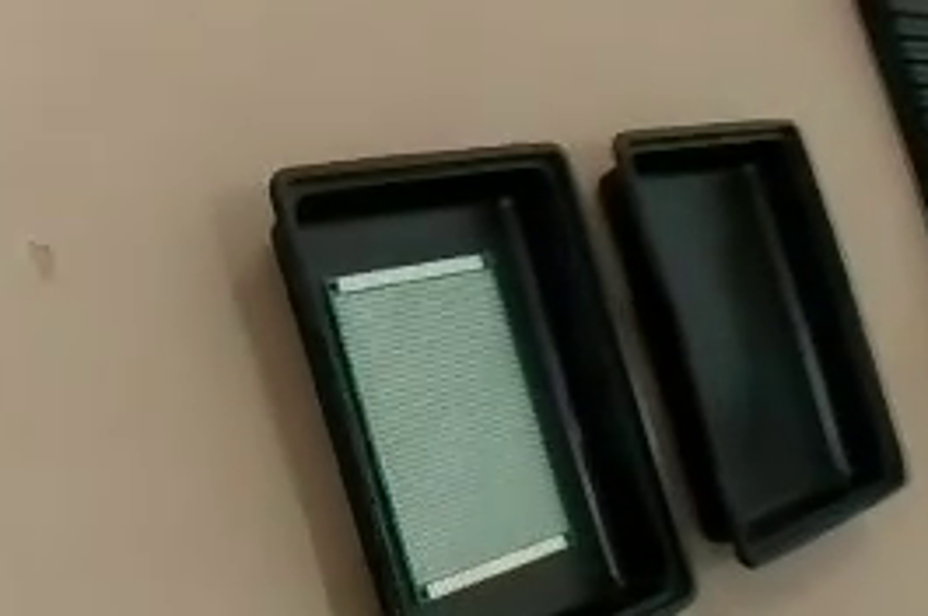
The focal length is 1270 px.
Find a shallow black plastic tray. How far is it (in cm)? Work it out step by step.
Pixel: (744, 306)
Opposite edges: (691, 130), (815, 535)
Size in the image = √((815 − 691)² + (535 − 130)²) = 424 px
True size ≈ 18.8 cm
Depth = focal length × true size / size in the image = 1270 × 18.8 / 424 = 56.3 cm
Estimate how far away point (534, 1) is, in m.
0.54
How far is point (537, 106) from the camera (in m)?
0.53
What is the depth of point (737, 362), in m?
0.57
